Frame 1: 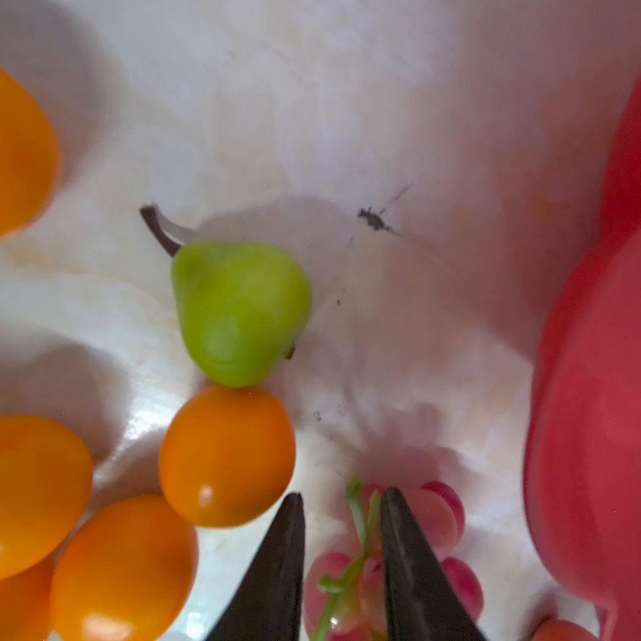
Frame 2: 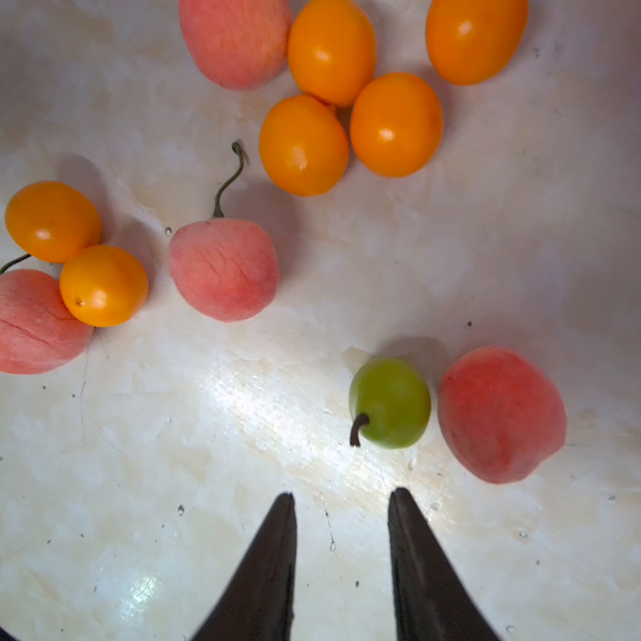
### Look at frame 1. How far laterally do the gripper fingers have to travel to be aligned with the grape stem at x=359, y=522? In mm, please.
6 mm right

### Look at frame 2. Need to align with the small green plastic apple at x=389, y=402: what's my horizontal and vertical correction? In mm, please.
18 mm right, 3 mm up

